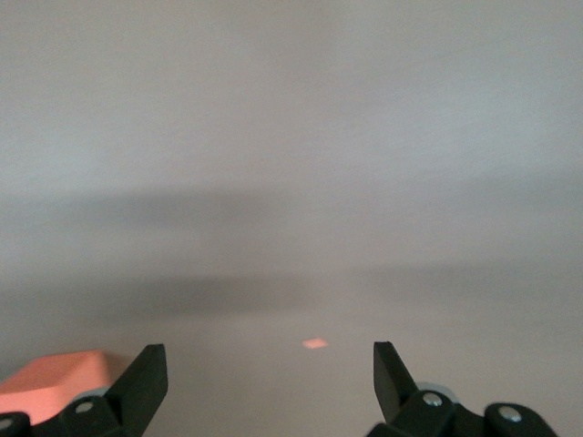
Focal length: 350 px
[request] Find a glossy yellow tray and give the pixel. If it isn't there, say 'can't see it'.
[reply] can't see it
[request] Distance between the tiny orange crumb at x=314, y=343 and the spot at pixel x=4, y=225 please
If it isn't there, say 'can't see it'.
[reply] Approximately 30.2cm.
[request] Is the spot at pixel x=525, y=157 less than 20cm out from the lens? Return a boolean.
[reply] false
